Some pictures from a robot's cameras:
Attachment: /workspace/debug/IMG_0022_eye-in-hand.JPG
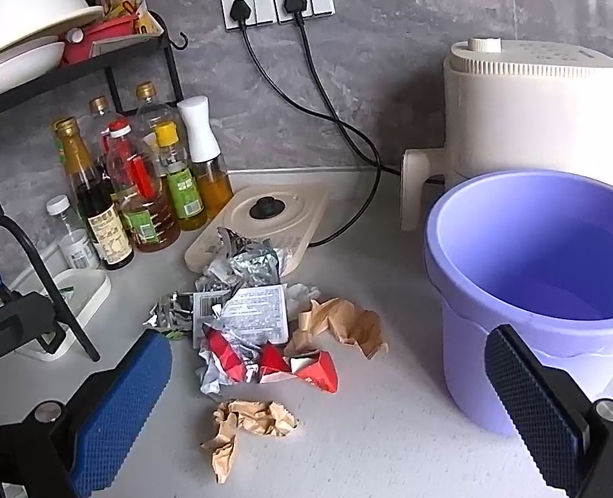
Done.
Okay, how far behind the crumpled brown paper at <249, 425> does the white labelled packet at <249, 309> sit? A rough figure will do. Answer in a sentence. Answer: How much farther the white labelled packet at <249, 309> is than the crumpled brown paper at <249, 425> from the camera: 86 mm.
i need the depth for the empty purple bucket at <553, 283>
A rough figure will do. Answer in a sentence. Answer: From the lens, the empty purple bucket at <553, 283> is about 337 mm away.
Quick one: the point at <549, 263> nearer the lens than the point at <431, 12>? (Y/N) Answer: Y
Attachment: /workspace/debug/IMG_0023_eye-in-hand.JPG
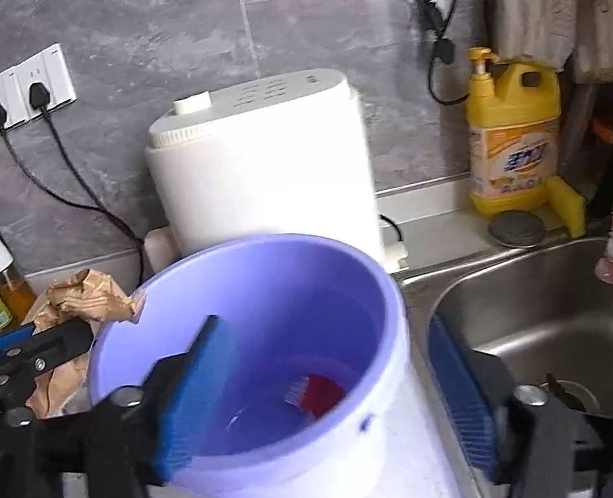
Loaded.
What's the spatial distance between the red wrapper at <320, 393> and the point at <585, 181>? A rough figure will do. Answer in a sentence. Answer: Measured in 3D, the distance from the red wrapper at <320, 393> to the point at <585, 181> is 532 mm.
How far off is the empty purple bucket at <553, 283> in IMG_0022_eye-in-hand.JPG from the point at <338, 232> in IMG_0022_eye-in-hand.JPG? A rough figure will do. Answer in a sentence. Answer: A straight line from the point at <338, 232> in IMG_0022_eye-in-hand.JPG to the empty purple bucket at <553, 283> in IMG_0022_eye-in-hand.JPG would be 308 mm long.
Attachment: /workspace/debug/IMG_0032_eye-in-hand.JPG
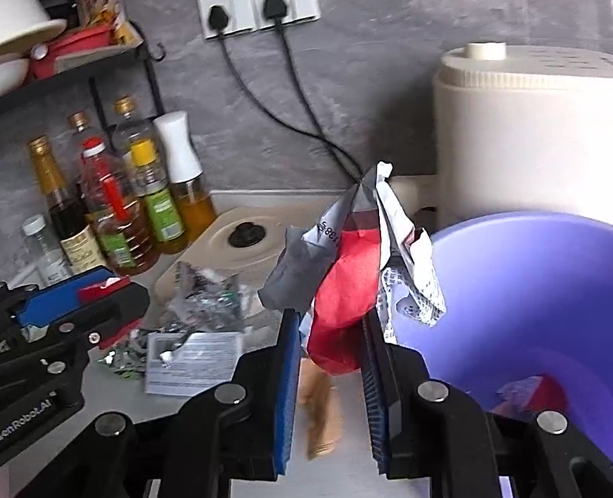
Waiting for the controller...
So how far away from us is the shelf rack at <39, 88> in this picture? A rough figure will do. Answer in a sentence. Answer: The distance from the camera to the shelf rack at <39, 88> comes out to 371 mm.
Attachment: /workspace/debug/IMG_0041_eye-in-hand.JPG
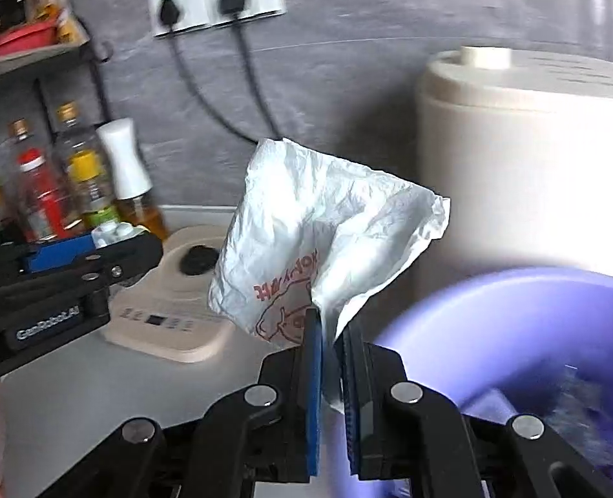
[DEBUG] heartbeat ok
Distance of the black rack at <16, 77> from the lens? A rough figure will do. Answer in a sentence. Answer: The distance from the camera to the black rack at <16, 77> comes out to 341 mm.
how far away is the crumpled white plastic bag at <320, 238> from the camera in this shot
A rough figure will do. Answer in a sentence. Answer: Relative to the camera, the crumpled white plastic bag at <320, 238> sits at a depth of 136 mm.
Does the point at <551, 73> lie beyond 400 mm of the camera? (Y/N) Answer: N
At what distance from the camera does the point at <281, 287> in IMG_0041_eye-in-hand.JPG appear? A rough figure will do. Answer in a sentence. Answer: Looking through the camera, the point at <281, 287> in IMG_0041_eye-in-hand.JPG is about 140 mm away.
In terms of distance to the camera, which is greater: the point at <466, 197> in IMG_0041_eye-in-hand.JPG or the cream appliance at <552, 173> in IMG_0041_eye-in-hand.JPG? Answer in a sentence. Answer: Comparing how far the point at <466, 197> in IMG_0041_eye-in-hand.JPG and the cream appliance at <552, 173> in IMG_0041_eye-in-hand.JPG are from the camera, the farther is the point at <466, 197> in IMG_0041_eye-in-hand.JPG.
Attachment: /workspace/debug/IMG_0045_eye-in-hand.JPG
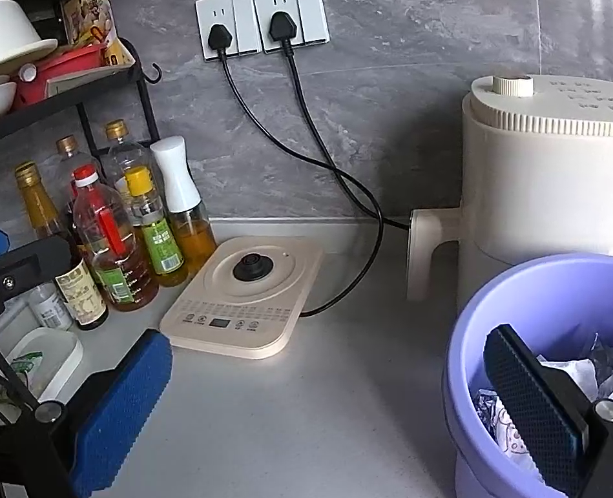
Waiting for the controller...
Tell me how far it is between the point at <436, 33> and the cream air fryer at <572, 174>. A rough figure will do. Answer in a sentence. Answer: The Euclidean distance from the point at <436, 33> to the cream air fryer at <572, 174> measures 264 mm.
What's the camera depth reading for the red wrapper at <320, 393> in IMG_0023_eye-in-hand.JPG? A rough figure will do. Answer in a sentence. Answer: The red wrapper at <320, 393> in IMG_0023_eye-in-hand.JPG is at a depth of 334 mm.
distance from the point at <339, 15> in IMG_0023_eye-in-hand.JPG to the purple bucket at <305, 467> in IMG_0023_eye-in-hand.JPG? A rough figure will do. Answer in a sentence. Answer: The actual distance between the point at <339, 15> in IMG_0023_eye-in-hand.JPG and the purple bucket at <305, 467> in IMG_0023_eye-in-hand.JPG is close to 489 mm.
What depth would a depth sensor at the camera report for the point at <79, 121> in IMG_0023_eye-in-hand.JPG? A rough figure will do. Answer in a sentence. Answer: In camera coordinates, the point at <79, 121> in IMG_0023_eye-in-hand.JPG has a depth of 479 mm.
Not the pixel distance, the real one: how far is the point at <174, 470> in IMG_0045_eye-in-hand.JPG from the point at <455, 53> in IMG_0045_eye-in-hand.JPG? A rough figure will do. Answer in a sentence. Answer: The vector from the point at <174, 470> in IMG_0045_eye-in-hand.JPG to the point at <455, 53> in IMG_0045_eye-in-hand.JPG has a length of 541 mm.
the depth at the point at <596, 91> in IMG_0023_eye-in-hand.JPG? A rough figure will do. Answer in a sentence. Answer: The point at <596, 91> in IMG_0023_eye-in-hand.JPG lies at roughly 453 mm from the camera.
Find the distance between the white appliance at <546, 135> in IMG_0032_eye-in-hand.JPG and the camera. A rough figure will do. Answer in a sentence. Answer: The white appliance at <546, 135> in IMG_0032_eye-in-hand.JPG appears at a camera distance of 228 mm.
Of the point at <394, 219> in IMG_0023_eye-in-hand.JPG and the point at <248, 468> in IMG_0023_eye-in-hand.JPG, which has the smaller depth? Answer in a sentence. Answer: Comparing how far the point at <394, 219> in IMG_0023_eye-in-hand.JPG and the point at <248, 468> in IMG_0023_eye-in-hand.JPG are from the camera, the nearer is the point at <248, 468> in IMG_0023_eye-in-hand.JPG.
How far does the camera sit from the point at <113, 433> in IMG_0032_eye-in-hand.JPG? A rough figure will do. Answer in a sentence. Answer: In camera coordinates, the point at <113, 433> in IMG_0032_eye-in-hand.JPG has a depth of 66 mm.
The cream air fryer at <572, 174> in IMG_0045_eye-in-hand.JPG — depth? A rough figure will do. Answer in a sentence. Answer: Seen from the camera, the cream air fryer at <572, 174> in IMG_0045_eye-in-hand.JPG lies at a depth of 228 mm.
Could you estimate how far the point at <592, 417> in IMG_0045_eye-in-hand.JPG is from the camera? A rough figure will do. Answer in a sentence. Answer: The scene depth at the point at <592, 417> in IMG_0045_eye-in-hand.JPG is 63 mm.
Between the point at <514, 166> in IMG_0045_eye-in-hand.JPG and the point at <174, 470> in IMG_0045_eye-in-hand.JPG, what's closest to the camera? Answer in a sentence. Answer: Measured from the camera, the closer of the point at <514, 166> in IMG_0045_eye-in-hand.JPG and the point at <174, 470> in IMG_0045_eye-in-hand.JPG is the point at <514, 166> in IMG_0045_eye-in-hand.JPG.
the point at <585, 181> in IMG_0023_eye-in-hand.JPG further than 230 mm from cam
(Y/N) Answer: Y
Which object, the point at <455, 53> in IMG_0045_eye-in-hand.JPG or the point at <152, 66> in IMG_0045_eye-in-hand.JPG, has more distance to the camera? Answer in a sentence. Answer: Out of the point at <455, 53> in IMG_0045_eye-in-hand.JPG and the point at <152, 66> in IMG_0045_eye-in-hand.JPG, the one further from the camera is the point at <152, 66> in IMG_0045_eye-in-hand.JPG.
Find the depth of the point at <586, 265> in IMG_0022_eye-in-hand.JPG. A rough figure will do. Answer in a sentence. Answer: The point at <586, 265> in IMG_0022_eye-in-hand.JPG lies at roughly 301 mm from the camera.
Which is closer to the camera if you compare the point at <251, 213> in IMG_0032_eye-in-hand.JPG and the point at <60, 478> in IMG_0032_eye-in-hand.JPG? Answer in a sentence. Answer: Between the point at <251, 213> in IMG_0032_eye-in-hand.JPG and the point at <60, 478> in IMG_0032_eye-in-hand.JPG, the one closer to the camera is the point at <60, 478> in IMG_0032_eye-in-hand.JPG.
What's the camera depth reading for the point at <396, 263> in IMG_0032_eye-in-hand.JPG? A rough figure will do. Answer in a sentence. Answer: From the look of it, the point at <396, 263> in IMG_0032_eye-in-hand.JPG is 133 mm from the camera.
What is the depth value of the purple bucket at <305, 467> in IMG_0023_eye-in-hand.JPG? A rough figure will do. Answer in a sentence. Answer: The depth of the purple bucket at <305, 467> in IMG_0023_eye-in-hand.JPG is 153 mm.
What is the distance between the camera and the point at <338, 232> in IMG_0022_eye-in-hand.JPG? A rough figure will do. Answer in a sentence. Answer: Looking through the camera, the point at <338, 232> in IMG_0022_eye-in-hand.JPG is about 567 mm away.
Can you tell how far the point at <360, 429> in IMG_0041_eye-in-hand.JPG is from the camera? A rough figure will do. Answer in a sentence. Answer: The distance between the lens and the point at <360, 429> in IMG_0041_eye-in-hand.JPG is 74 mm.
